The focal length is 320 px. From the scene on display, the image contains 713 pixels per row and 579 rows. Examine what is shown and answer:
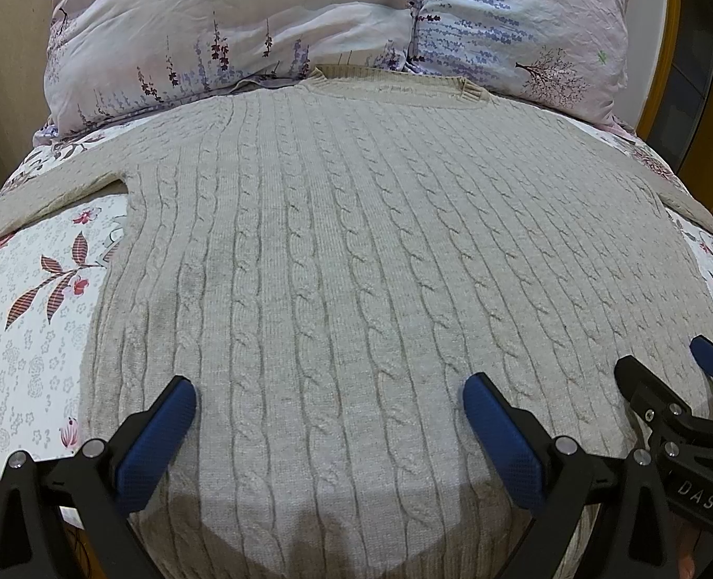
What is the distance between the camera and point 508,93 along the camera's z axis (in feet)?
1.245

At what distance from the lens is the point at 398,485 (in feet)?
0.298

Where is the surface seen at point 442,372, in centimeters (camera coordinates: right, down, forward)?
(3.3, 3.1, 11.5)

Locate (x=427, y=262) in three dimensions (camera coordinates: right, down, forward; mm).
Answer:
(33, -12, 146)

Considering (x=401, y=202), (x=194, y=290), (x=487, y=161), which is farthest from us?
(x=487, y=161)

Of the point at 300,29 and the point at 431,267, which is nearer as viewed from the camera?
the point at 431,267

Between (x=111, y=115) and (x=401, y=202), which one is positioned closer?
(x=401, y=202)

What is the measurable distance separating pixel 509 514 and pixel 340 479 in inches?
2.45

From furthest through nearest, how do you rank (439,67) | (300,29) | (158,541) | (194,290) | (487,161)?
1. (439,67)
2. (300,29)
3. (487,161)
4. (194,290)
5. (158,541)

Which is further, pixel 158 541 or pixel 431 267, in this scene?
pixel 431 267

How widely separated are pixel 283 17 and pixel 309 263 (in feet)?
1.039

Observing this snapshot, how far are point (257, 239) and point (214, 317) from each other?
1.81 inches

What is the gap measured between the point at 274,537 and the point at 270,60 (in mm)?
412

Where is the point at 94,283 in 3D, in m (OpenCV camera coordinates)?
(-0.146, -0.004, 0.136)

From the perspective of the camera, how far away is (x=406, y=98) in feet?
0.973

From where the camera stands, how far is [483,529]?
0.080 m

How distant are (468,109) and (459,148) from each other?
11.6 centimetres

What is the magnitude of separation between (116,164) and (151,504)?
0.259m

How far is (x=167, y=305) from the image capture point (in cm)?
12.2

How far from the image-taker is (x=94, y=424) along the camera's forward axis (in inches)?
3.34

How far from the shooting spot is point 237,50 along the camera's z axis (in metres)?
0.267

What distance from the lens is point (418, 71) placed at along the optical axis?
0.349 m

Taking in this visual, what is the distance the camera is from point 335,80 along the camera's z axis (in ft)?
1.041
